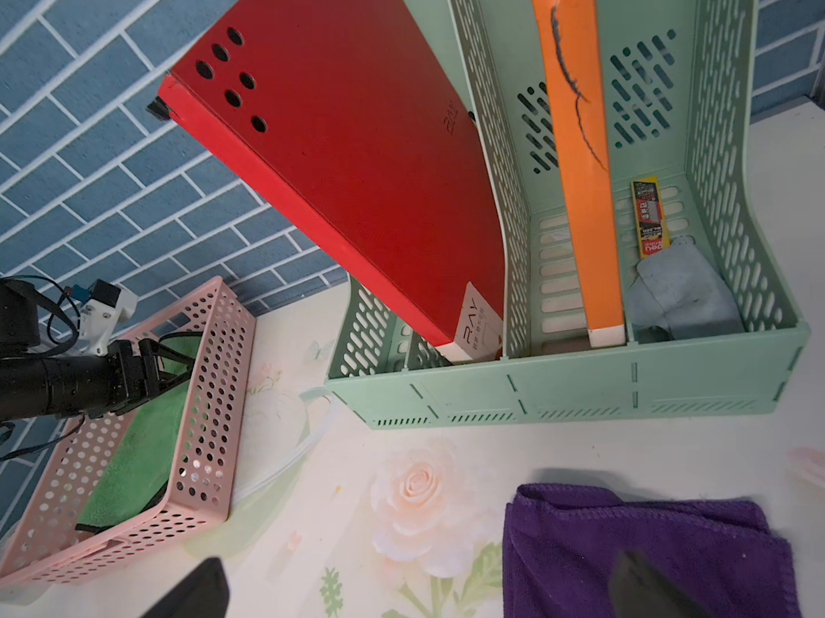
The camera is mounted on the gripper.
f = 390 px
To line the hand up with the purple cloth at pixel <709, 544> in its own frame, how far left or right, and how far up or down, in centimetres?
right by 18.6 centimetres, then down by 12.3 centimetres
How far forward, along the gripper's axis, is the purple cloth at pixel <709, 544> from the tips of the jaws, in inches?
4.0 inches
